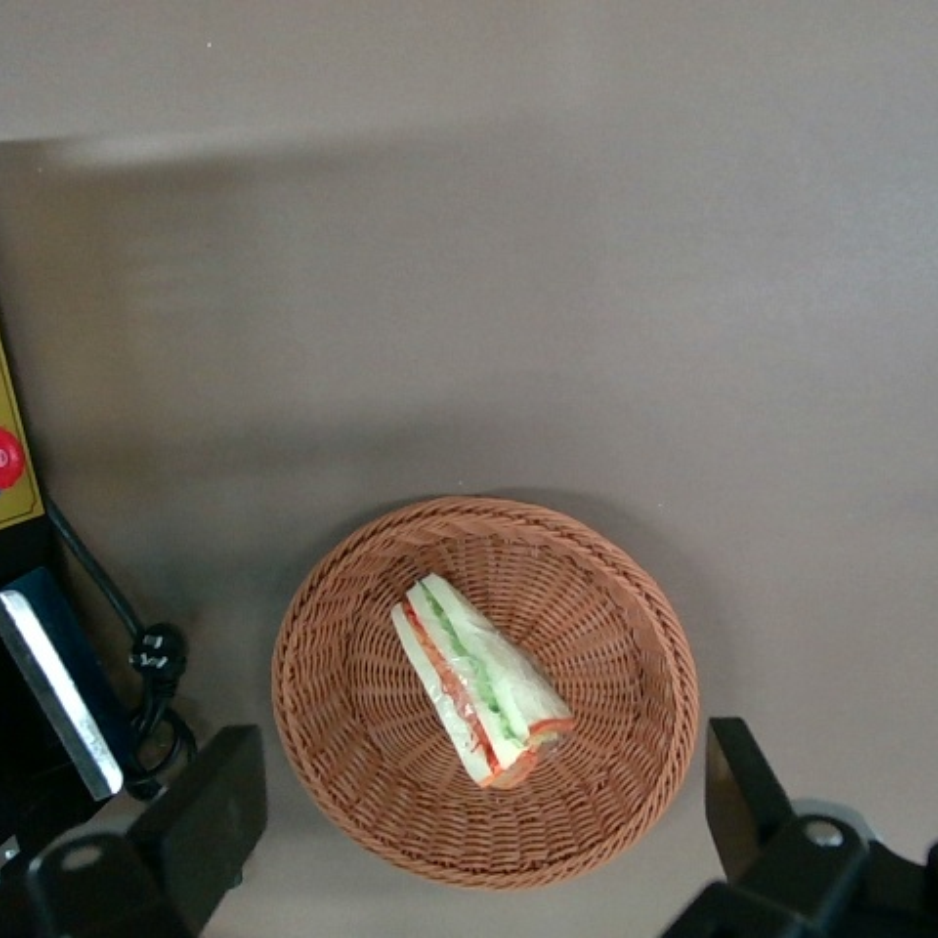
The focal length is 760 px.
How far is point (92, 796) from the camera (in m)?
0.52
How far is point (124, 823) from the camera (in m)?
0.61
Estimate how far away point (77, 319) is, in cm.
53.2
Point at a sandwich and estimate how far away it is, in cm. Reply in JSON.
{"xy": [477, 677], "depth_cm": 47.6}
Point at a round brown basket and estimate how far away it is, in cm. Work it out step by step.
Location: (628, 765)
Edge pixels: (309, 576), (664, 812)
Size in the image = sqrt((664 - 309)**2 + (812 - 576)**2) = 426 px
True size ~ 29.5 cm
Depth = focal length * true size / size in the image = 760 * 29.5 / 426 = 52.6 cm
